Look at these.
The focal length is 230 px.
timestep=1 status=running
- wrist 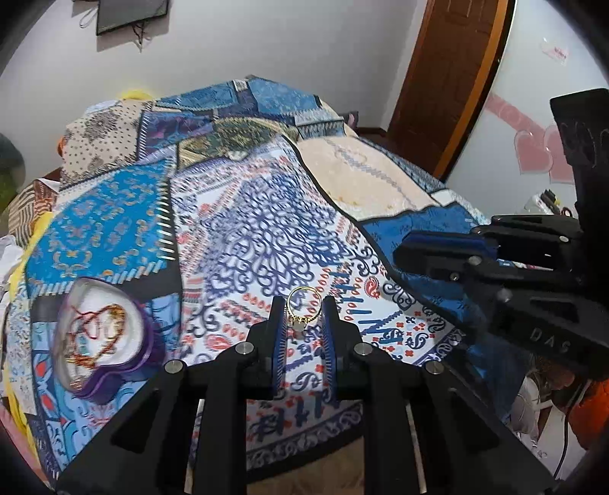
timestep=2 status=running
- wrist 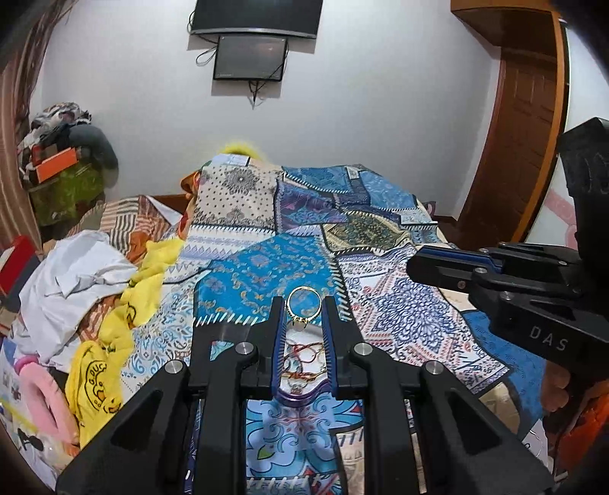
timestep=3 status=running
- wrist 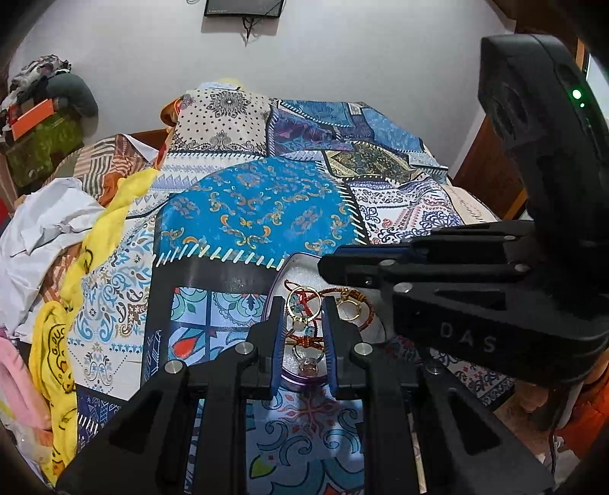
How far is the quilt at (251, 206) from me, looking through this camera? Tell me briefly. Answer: Roughly 25.0 cm.
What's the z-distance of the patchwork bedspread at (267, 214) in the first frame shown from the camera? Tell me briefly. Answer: 18.2 cm from the camera.
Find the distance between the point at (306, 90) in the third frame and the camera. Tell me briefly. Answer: 120.6 cm from the camera.
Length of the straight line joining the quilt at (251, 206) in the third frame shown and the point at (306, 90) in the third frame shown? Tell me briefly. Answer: 131.5 cm
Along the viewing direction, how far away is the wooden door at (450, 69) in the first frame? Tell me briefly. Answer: 113.9 cm or so.
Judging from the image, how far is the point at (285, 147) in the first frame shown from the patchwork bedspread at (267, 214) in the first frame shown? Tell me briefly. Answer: Close to 12.7 cm.
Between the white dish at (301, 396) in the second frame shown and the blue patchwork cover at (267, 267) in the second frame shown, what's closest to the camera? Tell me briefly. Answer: The white dish, I think.
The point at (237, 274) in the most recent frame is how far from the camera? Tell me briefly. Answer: Somewhere near 18.7 cm.
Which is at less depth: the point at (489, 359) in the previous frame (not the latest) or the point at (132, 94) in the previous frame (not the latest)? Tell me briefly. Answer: I'd say the point at (489, 359) in the previous frame (not the latest).
